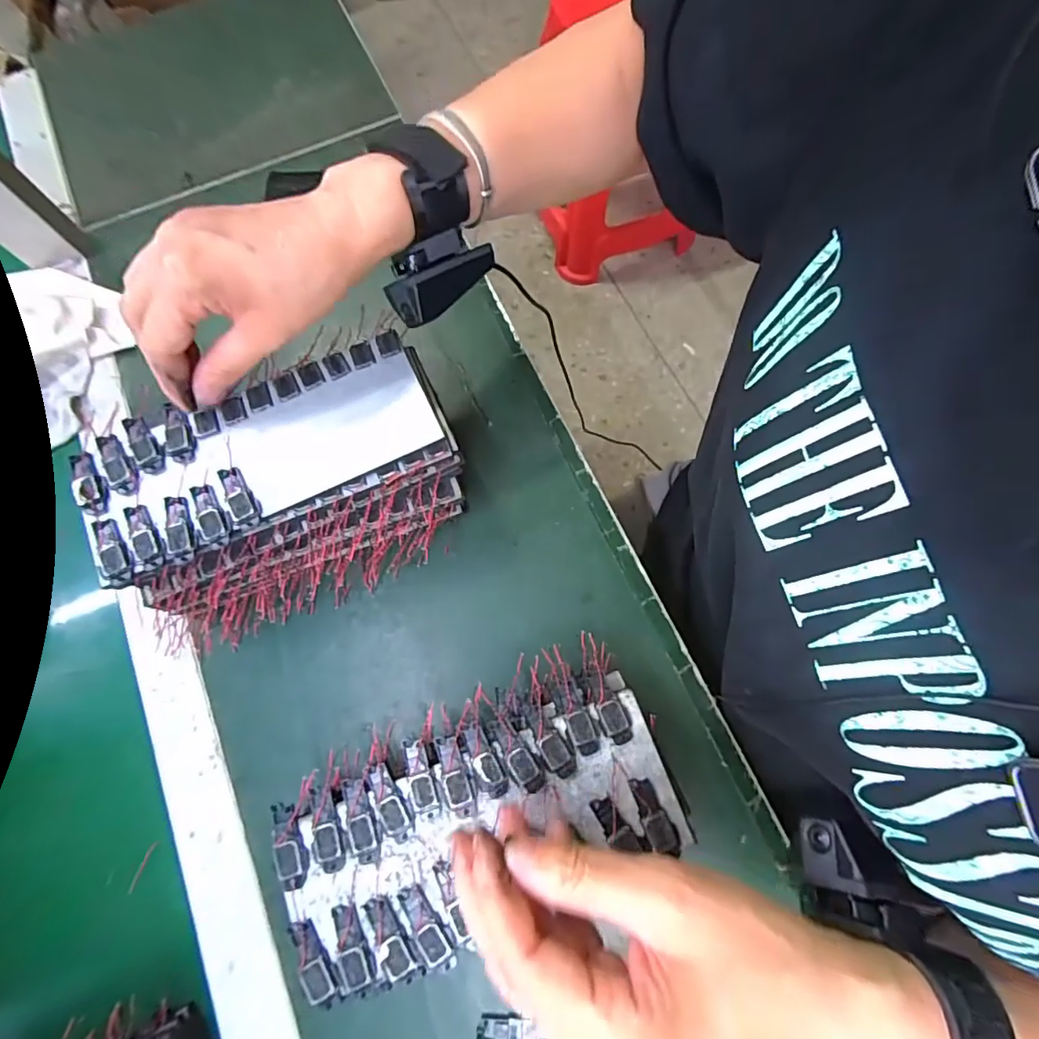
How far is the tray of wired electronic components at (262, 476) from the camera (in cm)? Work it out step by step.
Edge pixels: (84, 520), (435, 397)
Physical size ≈ 21.5 cm
Size in pixels = sqrt((435 - 84)^2 + (520 - 397)^2) = 372 px
Focal length ≈ 520 px
Depth = focal length * physical size / size in pixels = 520 * 21.5 / 372 = 30.1 cm
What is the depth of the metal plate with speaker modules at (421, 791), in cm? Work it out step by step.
Edge pixels: (288, 915), (657, 747)
Physical size ≈ 21.1 cm
Size in pixels = sqrt((657 - 288)^2 + (915 - 747)^2) = 405 px
Depth = focal length * physical size / size in pixels = 520 * 21.1 / 405 = 27.1 cm
